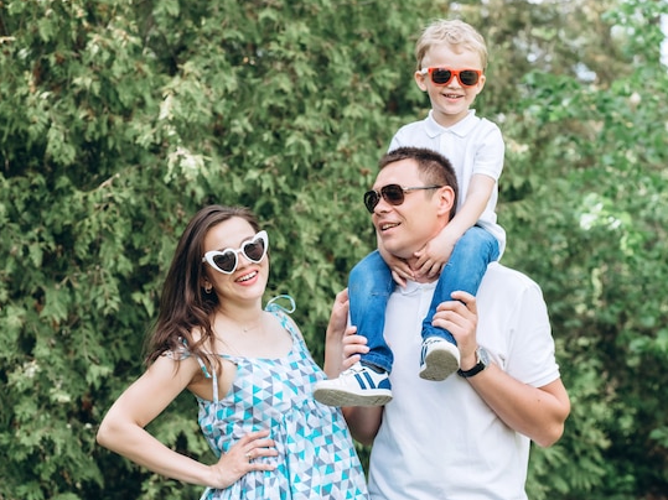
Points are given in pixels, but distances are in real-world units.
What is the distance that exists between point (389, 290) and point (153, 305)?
270 centimetres

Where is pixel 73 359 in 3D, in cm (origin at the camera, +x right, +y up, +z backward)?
(-133, -56, -516)

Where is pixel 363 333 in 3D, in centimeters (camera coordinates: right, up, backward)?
(8, -23, -274)

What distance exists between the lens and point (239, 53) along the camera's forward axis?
5769 mm

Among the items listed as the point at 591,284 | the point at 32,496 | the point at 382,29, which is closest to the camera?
the point at 32,496

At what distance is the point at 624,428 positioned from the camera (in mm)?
8409

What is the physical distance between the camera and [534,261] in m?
7.86

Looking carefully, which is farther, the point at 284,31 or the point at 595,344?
the point at 595,344

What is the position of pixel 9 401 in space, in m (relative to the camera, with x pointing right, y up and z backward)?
(-1.66, -0.77, -5.13)

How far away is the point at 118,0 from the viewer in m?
5.12

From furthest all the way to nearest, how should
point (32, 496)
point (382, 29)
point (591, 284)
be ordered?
point (591, 284)
point (382, 29)
point (32, 496)

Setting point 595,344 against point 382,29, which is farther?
point 595,344

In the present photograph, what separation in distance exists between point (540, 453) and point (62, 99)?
11.6 ft

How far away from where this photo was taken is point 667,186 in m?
6.53

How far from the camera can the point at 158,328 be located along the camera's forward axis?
9.53 feet

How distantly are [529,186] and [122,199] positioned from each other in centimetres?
271

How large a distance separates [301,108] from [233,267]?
3.03 meters

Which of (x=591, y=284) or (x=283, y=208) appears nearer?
(x=283, y=208)

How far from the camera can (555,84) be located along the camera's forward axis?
650 centimetres

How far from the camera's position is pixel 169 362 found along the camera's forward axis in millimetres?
2776

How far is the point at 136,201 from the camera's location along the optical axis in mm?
5182

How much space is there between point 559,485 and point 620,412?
6.31 ft

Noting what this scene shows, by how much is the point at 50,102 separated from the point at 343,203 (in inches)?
64.8
